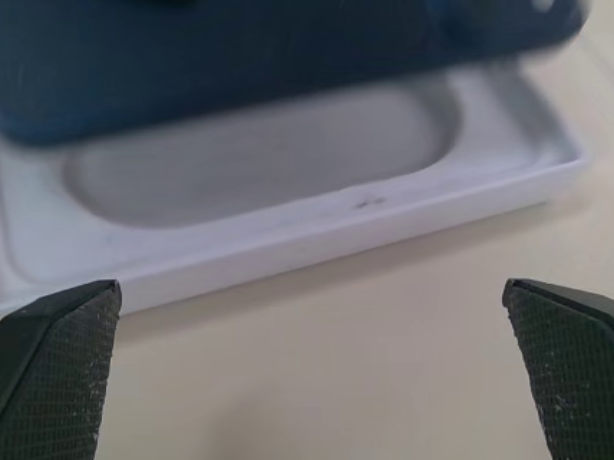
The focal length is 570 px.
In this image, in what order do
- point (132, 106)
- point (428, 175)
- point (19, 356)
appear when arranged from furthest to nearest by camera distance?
point (428, 175), point (132, 106), point (19, 356)

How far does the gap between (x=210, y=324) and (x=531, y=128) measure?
150mm

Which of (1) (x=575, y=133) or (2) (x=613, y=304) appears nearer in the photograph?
(2) (x=613, y=304)

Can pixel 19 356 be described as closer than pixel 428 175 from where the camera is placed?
Yes

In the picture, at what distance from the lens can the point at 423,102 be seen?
22.9cm

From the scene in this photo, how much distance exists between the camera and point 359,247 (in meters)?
0.183

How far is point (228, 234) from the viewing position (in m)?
0.178

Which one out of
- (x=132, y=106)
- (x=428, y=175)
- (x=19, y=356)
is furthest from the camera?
(x=428, y=175)

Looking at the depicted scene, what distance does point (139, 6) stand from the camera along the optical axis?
5.47 inches

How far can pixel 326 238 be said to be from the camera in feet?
0.586

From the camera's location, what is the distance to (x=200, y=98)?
5.43 inches

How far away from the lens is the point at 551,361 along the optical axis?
0.089 m

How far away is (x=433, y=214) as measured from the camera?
0.191 metres

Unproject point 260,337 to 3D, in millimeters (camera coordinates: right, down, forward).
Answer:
(-13, 31, 161)

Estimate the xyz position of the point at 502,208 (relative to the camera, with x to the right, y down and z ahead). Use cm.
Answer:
(6.8, -0.7, 20.2)

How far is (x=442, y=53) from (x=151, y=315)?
0.108m

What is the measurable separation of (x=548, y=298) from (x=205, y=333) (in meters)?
0.097

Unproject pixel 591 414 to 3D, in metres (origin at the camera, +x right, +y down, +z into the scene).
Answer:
(0.038, 0.025, 0.078)

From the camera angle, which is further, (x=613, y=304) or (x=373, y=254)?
(x=373, y=254)

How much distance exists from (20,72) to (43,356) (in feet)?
0.301

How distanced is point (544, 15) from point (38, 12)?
13.3cm

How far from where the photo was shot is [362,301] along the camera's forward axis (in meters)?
0.172

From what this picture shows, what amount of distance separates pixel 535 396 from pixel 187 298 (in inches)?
4.05
